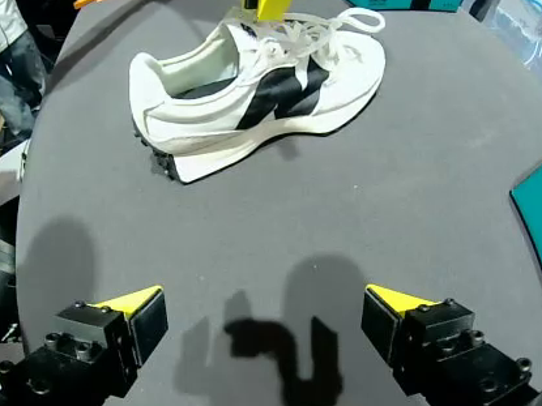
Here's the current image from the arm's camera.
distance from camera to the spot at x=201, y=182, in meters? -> Approximately 0.271m
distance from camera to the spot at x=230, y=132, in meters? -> Approximately 0.236m
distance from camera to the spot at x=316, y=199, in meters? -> Approximately 0.258m
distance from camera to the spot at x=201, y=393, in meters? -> Approximately 0.189m
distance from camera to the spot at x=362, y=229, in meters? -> Approximately 0.244m
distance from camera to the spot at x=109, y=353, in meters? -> Approximately 0.061m
